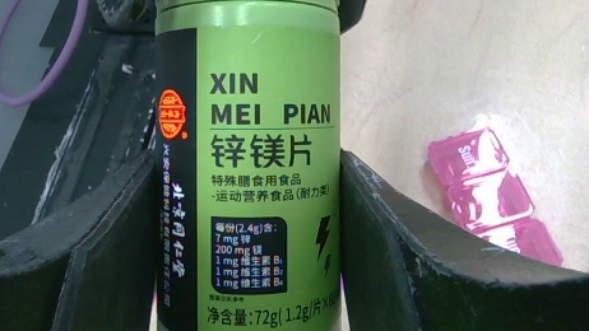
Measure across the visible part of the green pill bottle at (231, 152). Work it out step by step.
Real size ≈ 4.4 cm
Opposite edges: (157, 153), (338, 152)
Apparent size = √((338 - 157)² + (153 - 152)²) = 181 px
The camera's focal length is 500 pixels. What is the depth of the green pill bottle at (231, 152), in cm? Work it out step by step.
Distance from the camera = focal length × real size / apparent size = 500 × 4.4 / 181 = 12.2 cm
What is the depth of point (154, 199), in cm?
12.6
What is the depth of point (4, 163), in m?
0.383
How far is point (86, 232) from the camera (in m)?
0.086
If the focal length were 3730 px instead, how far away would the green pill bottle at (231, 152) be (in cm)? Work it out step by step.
Distance from the camera = focal length × real size / apparent size = 3730 × 4.4 / 181 = 90.7 cm
